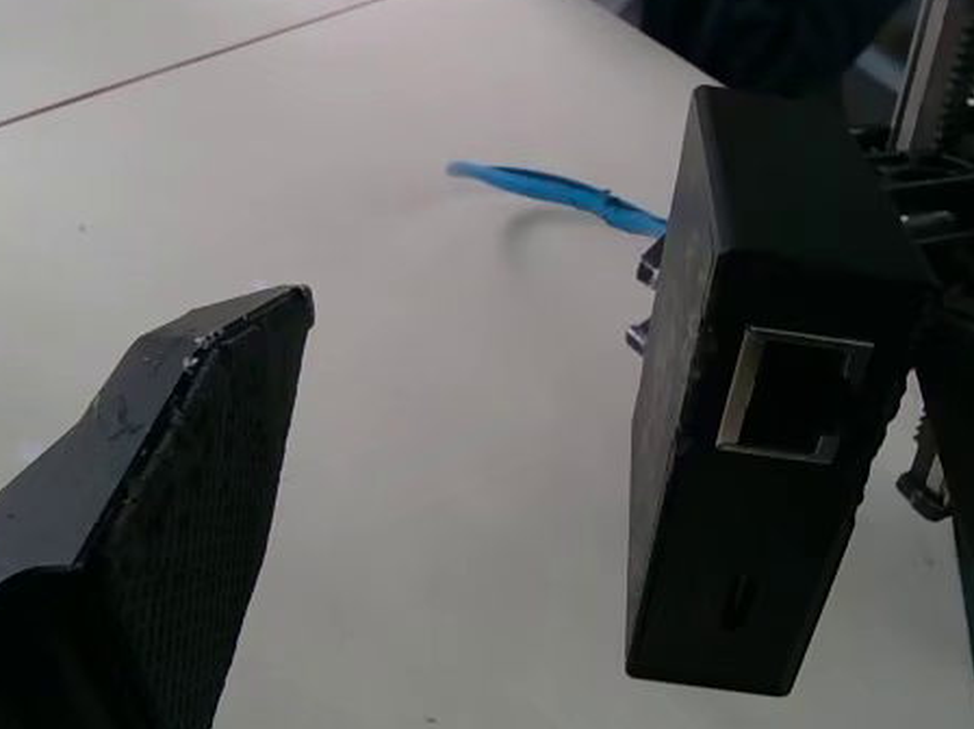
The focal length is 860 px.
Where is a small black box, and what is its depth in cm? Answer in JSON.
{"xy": [795, 289], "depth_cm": 8.3}
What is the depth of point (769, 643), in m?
0.10
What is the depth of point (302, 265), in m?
0.31
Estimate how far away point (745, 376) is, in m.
0.09
